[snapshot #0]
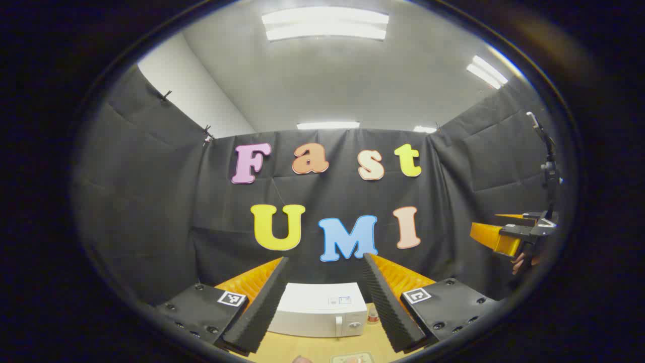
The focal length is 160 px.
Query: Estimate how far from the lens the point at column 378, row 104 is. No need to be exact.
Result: 2.3 metres
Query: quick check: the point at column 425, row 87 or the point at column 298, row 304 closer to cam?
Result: The point at column 298, row 304
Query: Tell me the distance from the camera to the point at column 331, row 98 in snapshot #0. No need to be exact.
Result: 2.2 metres
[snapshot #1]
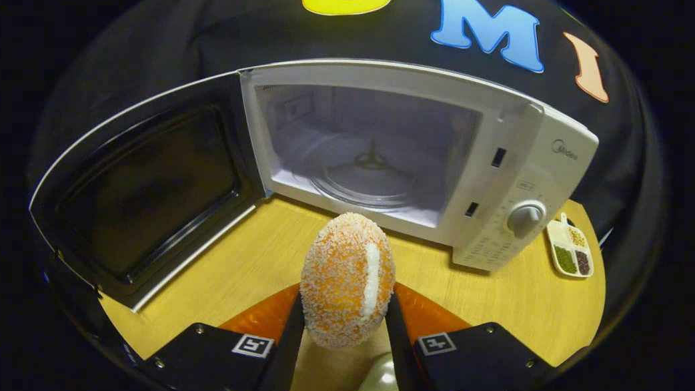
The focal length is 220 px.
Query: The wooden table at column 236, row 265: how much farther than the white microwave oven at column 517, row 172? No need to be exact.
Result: 0.1 metres
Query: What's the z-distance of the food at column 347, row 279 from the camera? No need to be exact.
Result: 0.1 metres
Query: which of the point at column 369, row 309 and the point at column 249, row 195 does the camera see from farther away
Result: The point at column 249, row 195
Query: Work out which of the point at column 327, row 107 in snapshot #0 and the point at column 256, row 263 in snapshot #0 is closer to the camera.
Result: The point at column 256, row 263 in snapshot #0
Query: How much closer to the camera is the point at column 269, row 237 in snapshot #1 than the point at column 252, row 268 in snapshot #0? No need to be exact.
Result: 0.6 metres
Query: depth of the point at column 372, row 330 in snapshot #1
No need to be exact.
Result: 0.1 metres
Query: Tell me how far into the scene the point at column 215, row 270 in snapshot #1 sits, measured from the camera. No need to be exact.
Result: 0.2 metres
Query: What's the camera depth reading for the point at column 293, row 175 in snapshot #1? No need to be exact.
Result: 0.3 metres
